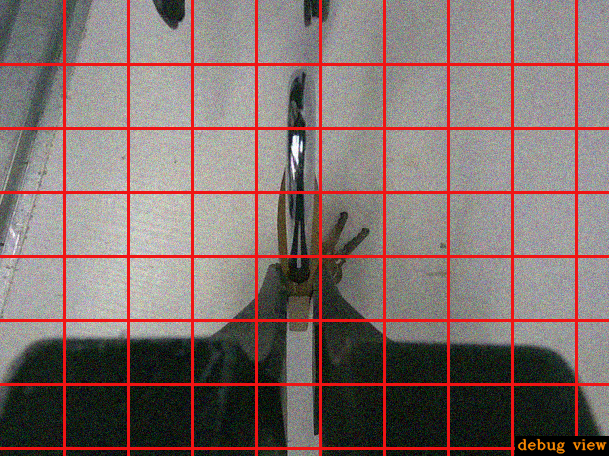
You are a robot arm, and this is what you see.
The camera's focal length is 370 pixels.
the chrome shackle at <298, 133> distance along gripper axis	0.6 centimeters
